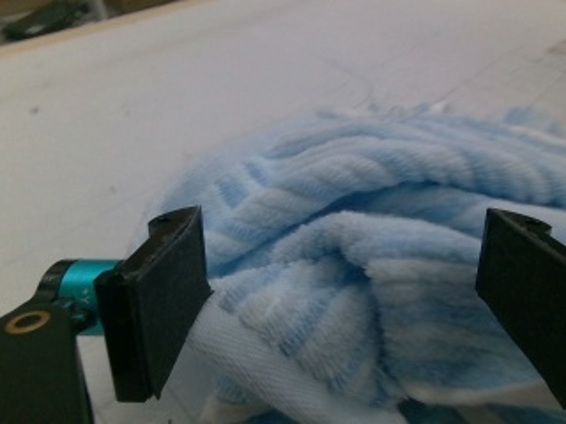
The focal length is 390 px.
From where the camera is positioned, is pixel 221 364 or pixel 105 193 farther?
pixel 105 193

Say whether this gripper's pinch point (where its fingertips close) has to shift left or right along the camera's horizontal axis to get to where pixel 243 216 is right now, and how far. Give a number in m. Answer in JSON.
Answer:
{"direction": "left", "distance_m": 0.028}

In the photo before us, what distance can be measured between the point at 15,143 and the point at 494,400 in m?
0.259

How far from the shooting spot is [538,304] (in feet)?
0.243

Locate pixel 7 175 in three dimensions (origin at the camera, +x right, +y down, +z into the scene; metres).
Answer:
(-0.143, -0.019, 0.207)

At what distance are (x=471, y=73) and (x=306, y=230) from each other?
260 mm

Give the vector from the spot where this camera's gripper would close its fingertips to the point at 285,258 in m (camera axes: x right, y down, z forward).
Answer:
(-0.015, 0.006, -0.004)

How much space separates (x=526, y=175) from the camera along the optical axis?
0.389 feet

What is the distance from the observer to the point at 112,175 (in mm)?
207

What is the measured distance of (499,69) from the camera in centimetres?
30.0

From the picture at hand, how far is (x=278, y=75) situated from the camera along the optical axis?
288 millimetres

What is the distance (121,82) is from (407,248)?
0.254 m

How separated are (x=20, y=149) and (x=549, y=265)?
25.4 centimetres

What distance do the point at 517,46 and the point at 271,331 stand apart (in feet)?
1.214

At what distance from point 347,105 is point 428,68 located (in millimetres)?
94

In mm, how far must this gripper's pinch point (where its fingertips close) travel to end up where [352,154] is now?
27

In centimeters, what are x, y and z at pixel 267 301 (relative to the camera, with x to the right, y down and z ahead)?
(-0.4, 2.1, 9.3)

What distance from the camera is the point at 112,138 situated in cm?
22.9

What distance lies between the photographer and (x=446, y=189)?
0.121 m

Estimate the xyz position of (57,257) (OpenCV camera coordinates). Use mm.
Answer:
(-96, 19, 169)

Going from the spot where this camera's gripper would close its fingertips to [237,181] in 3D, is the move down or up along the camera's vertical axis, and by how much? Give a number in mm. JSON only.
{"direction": "up", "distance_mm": 19}

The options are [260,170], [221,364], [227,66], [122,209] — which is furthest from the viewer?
[227,66]

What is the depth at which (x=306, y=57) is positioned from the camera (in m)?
0.309

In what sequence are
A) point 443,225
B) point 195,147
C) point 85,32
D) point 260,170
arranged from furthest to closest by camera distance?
1. point 85,32
2. point 195,147
3. point 260,170
4. point 443,225

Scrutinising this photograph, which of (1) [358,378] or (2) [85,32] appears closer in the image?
(1) [358,378]

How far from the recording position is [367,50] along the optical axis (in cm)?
32.0
